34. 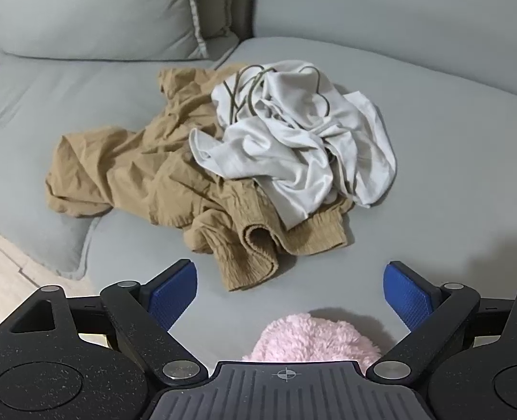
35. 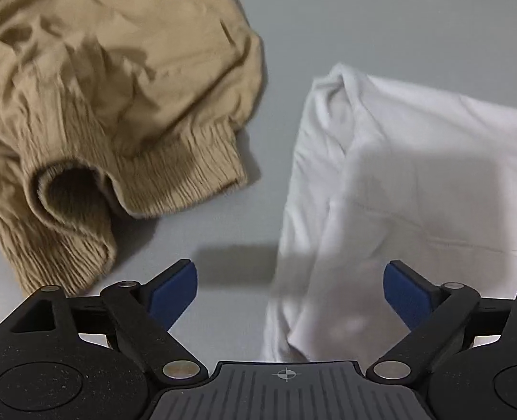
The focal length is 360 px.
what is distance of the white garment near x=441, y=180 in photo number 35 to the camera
Around 218 millimeters
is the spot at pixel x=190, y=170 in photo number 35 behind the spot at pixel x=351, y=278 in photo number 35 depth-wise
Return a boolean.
True
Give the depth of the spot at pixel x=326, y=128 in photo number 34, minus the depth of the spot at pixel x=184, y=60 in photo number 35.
169 millimeters
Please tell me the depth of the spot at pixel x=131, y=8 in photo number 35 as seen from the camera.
Around 288 millimeters
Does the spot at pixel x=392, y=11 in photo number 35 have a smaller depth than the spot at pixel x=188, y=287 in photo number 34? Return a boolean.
False
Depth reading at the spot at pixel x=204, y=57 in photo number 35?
Around 250 millimeters
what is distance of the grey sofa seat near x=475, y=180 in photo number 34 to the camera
Around 441 millimeters
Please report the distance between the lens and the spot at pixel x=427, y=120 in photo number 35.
Around 249 millimeters
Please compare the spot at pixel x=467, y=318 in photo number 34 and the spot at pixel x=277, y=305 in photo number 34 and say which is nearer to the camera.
The spot at pixel x=467, y=318 in photo number 34
